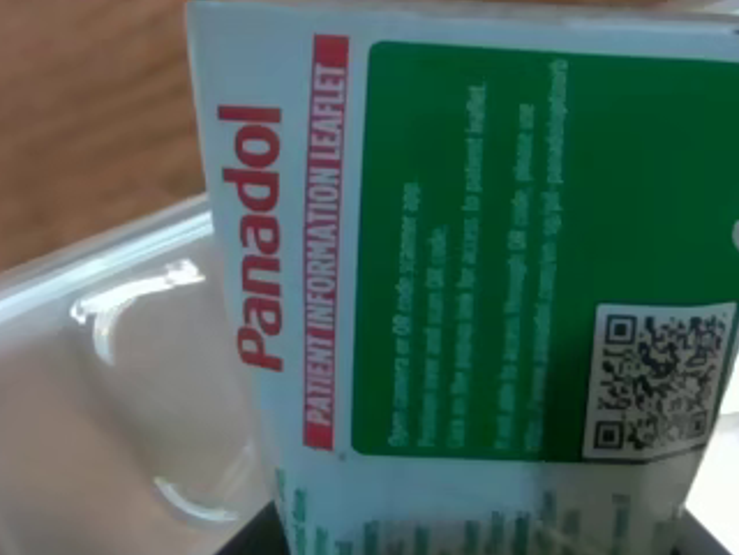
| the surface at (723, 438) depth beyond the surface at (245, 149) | 0.19 m |
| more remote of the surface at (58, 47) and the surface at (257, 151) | the surface at (58, 47) |
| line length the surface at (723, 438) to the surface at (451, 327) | 0.23 m |
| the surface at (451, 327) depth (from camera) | 0.07 m |
